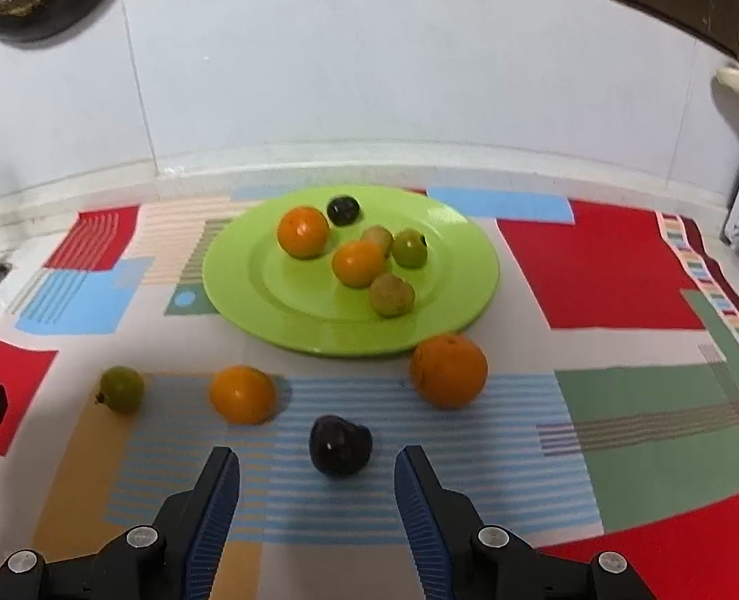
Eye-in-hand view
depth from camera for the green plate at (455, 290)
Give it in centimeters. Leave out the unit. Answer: 28.7
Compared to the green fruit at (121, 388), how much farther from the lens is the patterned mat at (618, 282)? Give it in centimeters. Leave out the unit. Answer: 12.5
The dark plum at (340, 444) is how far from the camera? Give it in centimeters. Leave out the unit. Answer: 17.9
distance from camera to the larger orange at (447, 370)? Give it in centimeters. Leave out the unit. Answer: 20.9
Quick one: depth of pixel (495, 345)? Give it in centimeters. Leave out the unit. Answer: 26.5
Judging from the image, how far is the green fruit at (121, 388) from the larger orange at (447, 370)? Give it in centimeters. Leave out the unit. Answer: 17.9
